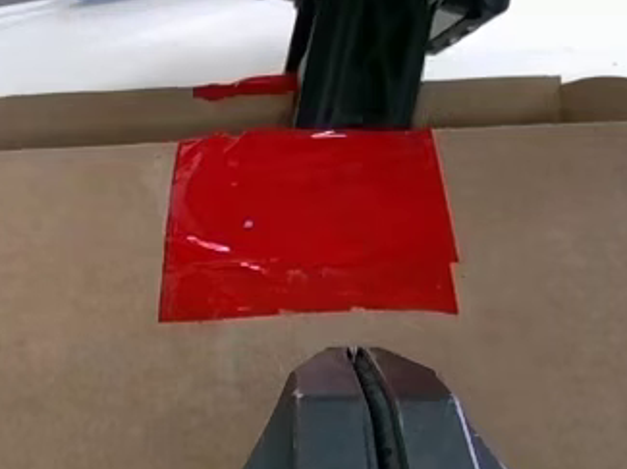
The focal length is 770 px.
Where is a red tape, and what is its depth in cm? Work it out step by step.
Pixel: (309, 226)
Edge pixels: (166, 227), (449, 219)
Apparent size = sqrt((449 - 166)^2 + (227 - 219)^2) = 283 px
True size: about 4.6 cm
Distance = focal length * true size / apparent size = 770 * 4.6 / 283 = 12.5 cm
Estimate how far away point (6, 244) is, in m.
0.12
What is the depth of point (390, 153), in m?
0.13
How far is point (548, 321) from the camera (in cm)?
11.4
